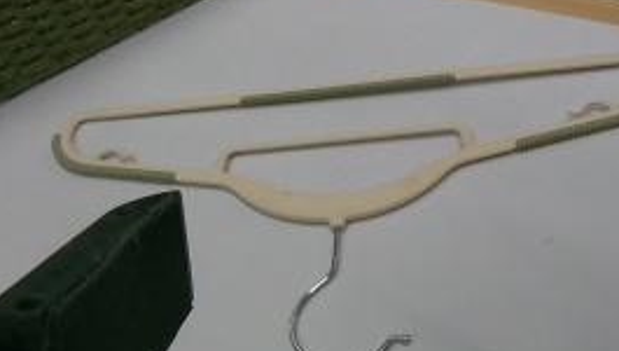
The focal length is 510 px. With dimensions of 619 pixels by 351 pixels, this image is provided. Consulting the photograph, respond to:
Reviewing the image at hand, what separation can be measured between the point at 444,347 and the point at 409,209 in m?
0.079

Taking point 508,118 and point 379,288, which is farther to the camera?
point 508,118

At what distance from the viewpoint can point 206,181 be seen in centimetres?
30.6

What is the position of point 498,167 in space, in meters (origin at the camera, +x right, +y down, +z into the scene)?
(0.104, -0.004, 0.270)

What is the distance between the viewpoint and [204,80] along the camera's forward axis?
15.99 inches

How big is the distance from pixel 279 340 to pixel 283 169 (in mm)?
113

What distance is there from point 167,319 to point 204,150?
0.845 feet

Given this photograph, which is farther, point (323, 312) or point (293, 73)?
point (293, 73)

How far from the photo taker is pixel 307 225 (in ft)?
0.881

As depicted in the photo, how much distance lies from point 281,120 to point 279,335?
0.161m

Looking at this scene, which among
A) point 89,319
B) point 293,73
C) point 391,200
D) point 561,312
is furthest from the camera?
point 293,73

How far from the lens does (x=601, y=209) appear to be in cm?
23.3

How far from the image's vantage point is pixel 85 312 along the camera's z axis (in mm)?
67

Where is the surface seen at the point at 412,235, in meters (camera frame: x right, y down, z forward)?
(0.051, 0.030, 0.248)

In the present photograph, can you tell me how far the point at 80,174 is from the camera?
1.126ft

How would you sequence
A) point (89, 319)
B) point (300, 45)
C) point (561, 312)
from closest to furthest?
point (89, 319) → point (561, 312) → point (300, 45)

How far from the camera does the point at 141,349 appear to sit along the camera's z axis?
78mm

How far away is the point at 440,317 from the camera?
0.212 m

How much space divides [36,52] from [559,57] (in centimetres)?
40.6

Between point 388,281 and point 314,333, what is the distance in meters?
0.041

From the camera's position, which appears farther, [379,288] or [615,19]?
[615,19]

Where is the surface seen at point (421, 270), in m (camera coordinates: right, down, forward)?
(0.052, 0.044, 0.232)

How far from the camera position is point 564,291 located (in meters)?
0.206
